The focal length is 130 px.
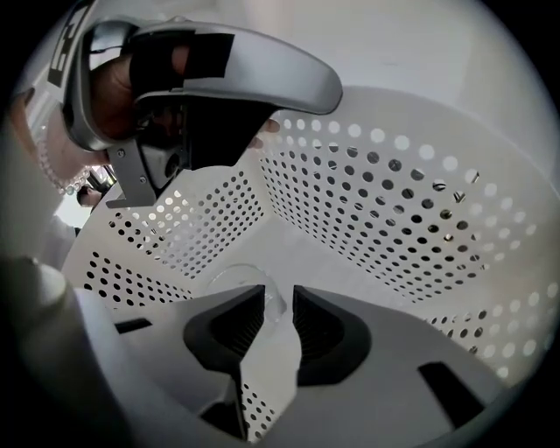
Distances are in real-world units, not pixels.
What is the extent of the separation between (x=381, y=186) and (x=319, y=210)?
82 mm

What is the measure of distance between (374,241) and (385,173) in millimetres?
77

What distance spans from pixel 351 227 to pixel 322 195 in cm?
4.9

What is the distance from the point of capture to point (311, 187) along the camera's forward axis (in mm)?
145

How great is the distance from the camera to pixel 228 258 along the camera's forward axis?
0.839 ft

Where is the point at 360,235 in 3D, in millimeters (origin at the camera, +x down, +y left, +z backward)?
(16, -92, -138)

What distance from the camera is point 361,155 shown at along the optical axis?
84 mm

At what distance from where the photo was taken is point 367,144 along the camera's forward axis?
2.96 inches

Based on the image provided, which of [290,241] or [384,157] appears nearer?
[384,157]

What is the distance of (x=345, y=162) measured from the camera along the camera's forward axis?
9.8 centimetres

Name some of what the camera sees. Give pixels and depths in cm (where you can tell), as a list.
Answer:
- white perforated basket (393, 201): 8.5 cm
- clear cup (229, 281)

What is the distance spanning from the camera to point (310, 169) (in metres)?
0.13

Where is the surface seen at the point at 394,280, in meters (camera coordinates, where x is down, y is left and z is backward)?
(0.077, -0.150, -0.133)

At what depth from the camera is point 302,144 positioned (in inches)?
4.59

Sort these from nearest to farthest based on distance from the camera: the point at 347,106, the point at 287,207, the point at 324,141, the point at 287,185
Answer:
the point at 347,106, the point at 324,141, the point at 287,185, the point at 287,207

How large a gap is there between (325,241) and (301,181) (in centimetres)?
10.5

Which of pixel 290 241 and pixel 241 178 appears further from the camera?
pixel 290 241

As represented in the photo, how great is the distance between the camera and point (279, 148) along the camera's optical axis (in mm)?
141
